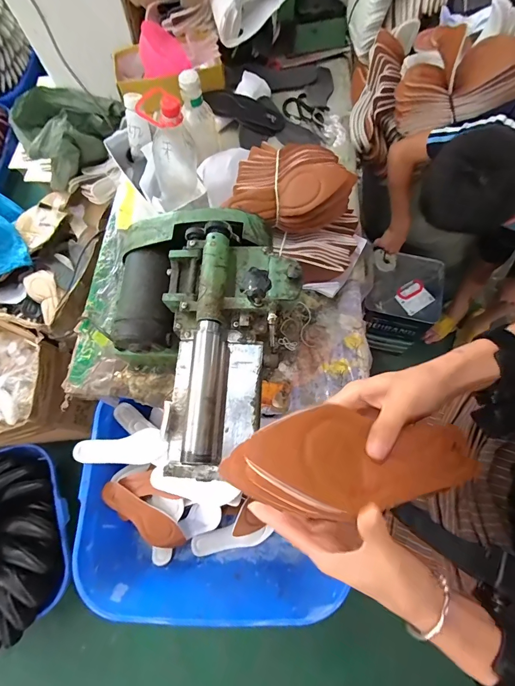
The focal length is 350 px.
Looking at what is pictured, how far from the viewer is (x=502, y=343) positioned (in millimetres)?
324

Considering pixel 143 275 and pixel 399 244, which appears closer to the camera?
pixel 143 275

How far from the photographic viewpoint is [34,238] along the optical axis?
1.256 metres

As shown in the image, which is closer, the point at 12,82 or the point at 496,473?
the point at 496,473

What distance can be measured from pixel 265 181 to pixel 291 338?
331 millimetres

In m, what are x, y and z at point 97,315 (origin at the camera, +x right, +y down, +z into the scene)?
(-0.349, -0.061, 0.757)

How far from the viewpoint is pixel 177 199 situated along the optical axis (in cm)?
75.8

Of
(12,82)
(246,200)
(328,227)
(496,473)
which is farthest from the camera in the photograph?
(12,82)

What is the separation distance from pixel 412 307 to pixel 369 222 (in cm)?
29.9

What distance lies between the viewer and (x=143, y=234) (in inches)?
22.29

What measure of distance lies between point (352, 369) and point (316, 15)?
953 millimetres

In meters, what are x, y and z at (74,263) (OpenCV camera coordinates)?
(-0.664, -0.289, 1.263)

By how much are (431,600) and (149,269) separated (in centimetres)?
53.0

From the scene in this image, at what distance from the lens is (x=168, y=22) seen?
2.806 feet

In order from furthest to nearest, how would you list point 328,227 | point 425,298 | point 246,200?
1. point 425,298
2. point 328,227
3. point 246,200

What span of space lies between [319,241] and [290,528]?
539 millimetres

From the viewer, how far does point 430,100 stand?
0.736m

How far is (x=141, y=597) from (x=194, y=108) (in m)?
1.036

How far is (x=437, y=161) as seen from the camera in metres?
0.585

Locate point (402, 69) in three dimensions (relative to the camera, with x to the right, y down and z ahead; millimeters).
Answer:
(321, -606, 771)

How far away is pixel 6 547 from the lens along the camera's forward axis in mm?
985

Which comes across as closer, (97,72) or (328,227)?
(328,227)

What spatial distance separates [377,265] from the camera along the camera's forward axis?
114.4 centimetres
